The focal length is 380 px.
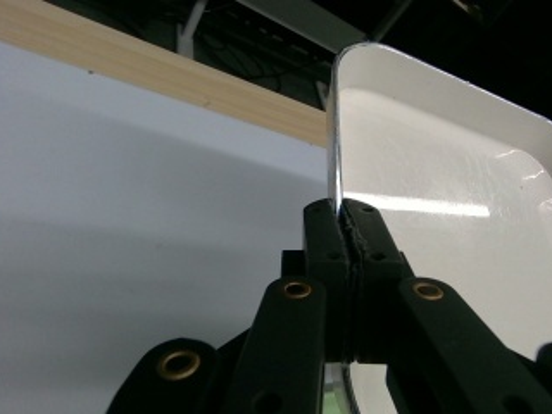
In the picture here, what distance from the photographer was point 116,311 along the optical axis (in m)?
0.20

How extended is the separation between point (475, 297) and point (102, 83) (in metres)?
0.29

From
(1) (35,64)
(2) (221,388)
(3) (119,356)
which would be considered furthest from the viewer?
(1) (35,64)

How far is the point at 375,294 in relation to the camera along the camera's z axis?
0.07m

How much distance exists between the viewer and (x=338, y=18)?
1573 millimetres

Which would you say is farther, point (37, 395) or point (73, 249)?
point (73, 249)

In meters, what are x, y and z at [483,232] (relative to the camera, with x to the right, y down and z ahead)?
(0.101, 0.012, 0.174)

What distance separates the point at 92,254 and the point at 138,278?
0.03m

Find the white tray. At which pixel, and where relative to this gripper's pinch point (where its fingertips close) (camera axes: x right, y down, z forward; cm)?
(476, 226), offset (7.9, 0.2, 6.2)

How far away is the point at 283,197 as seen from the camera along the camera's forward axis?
1.058 ft

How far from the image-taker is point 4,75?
0.827 feet

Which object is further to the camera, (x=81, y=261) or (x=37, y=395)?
(x=81, y=261)

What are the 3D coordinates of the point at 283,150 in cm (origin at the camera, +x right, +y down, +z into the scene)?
(0.8, -5.4, 35.9)

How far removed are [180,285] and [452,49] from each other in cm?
153.8

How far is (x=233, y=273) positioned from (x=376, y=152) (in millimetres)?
132

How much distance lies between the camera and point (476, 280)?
0.16m

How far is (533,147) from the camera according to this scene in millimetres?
206

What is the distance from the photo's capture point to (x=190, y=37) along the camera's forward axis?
4.947 ft
